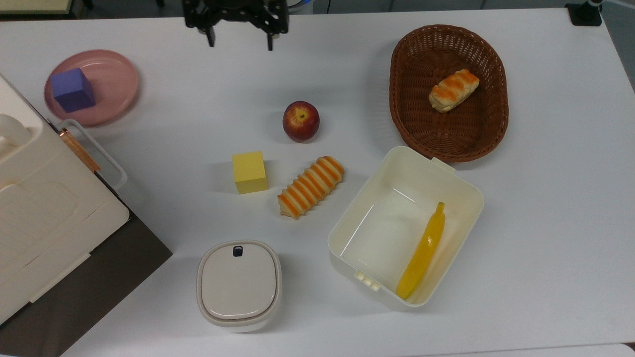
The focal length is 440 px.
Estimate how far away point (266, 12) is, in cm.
64.9
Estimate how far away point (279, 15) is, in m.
0.623
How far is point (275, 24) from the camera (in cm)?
65.6
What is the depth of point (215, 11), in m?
0.624
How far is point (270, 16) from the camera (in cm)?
65.6
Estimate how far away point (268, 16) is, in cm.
65.4
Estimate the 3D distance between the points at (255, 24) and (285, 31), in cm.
4.5
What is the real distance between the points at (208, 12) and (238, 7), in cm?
8.6
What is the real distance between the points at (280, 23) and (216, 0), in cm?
10.2
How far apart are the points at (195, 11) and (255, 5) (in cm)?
10.4
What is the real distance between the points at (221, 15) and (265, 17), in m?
0.064
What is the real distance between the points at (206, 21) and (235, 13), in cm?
4.7
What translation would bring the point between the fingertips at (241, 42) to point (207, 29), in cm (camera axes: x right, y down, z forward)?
-4.3, -0.6, -4.5
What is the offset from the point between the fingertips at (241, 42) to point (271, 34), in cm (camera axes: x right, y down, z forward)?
5.1, 0.0, -4.0
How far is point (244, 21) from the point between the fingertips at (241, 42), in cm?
6.5
